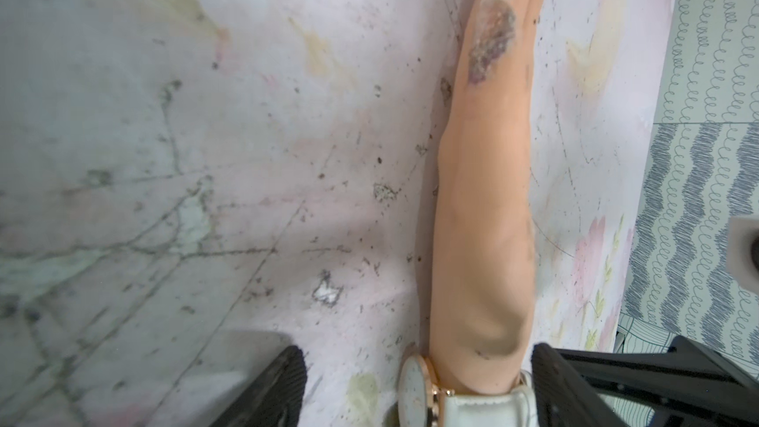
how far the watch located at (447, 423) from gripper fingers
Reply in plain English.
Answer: From the fingertips, the distance to the watch located at (447, 423) comes to 0.024m.
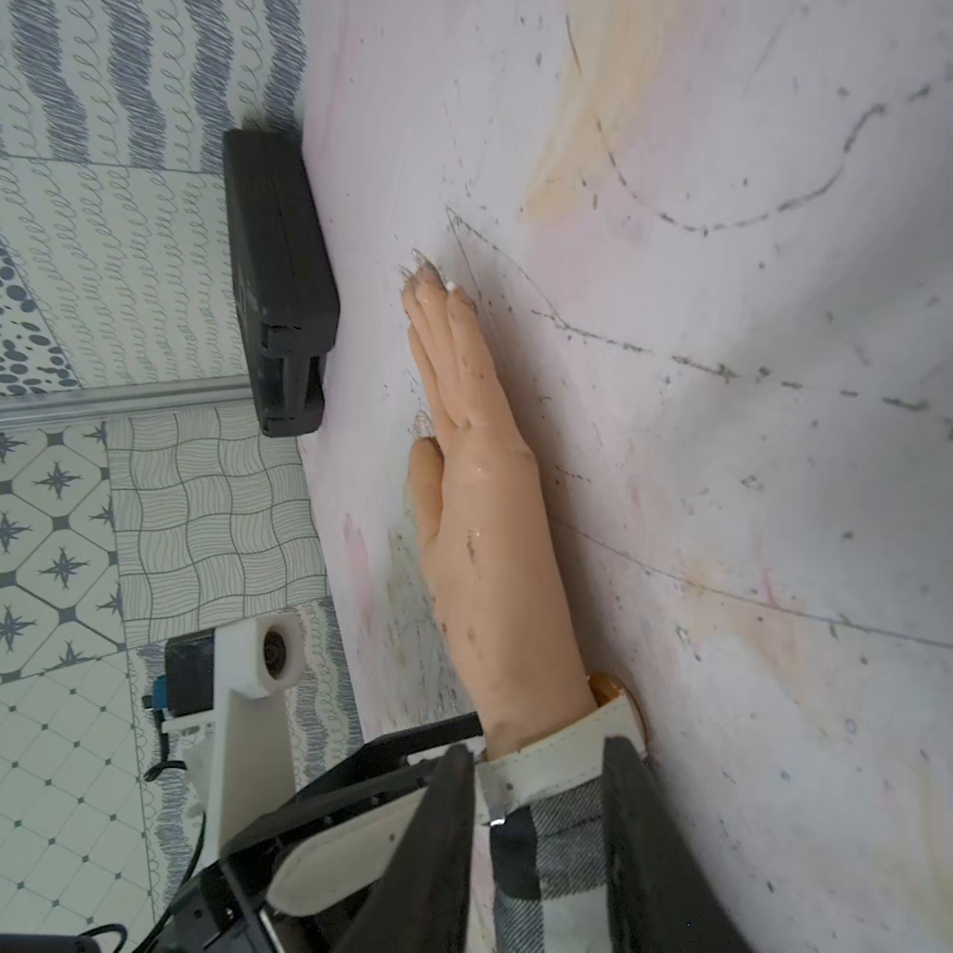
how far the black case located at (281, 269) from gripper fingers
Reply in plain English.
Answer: From the fingertips, the distance to the black case located at (281, 269) comes to 0.448m.
